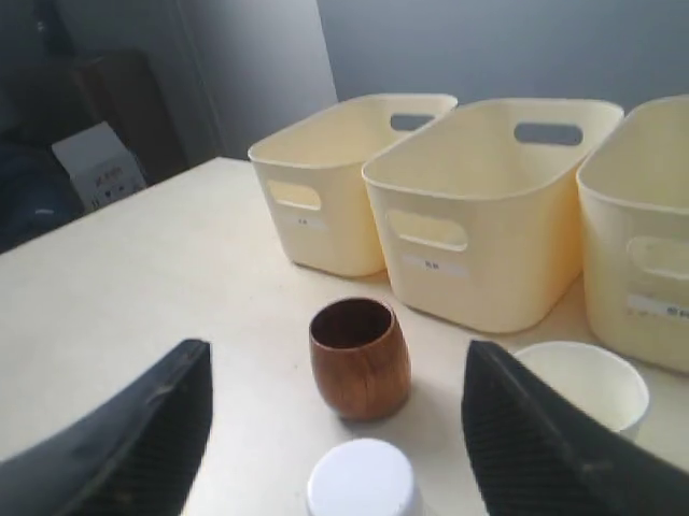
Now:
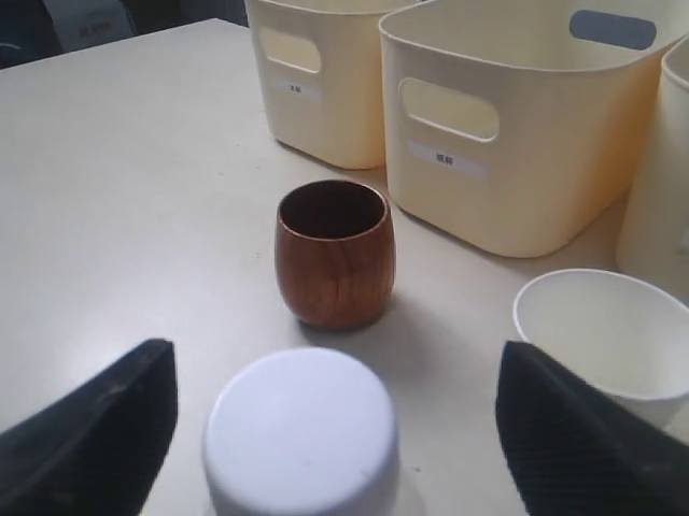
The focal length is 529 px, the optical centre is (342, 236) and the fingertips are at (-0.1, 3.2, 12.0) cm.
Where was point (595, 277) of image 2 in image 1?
[563, 346]
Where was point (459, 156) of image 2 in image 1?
[442, 262]
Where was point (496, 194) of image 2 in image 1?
[478, 287]
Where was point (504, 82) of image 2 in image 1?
[464, 209]
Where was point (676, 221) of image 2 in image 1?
[619, 291]
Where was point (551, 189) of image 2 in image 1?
[520, 278]
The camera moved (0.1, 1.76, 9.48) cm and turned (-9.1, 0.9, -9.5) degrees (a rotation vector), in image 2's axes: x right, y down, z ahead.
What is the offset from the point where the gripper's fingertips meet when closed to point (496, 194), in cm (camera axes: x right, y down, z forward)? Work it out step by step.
Match in image 1: (478, 287)
Lens distortion: small
Without the rotation = (478, 287) rotated by (9.1, -0.9, 9.5) degrees = (465, 224)
Parallax in x = 465 - 496 = -31 px
Pixels from centre = 465 - 342 = 123 px
Depth = (focal length * move right - pixels from centre * move ahead) / parallax = (529 * 0.1 - 123 * 9.48) / (-31) = (52.9 - 1166.04) / (-31) = -1113.14 / (-31) = 35.9 cm
Right of the camera = (x - centre x) * depth / focal length = (496 - 342) * 35.9 / 529 = 10.5 cm
Down from the camera = (y - centre y) * depth / focal length = (194 - 236) * 35.9 / 529 = -2.9 cm
From the fingertips = (right, down, depth) - fingertips = (10.5, -2.9, 35.9) - (-0.1, 3.2, 12.0) = (10.6, -6.1, 23.9) cm
Between the fingers? no
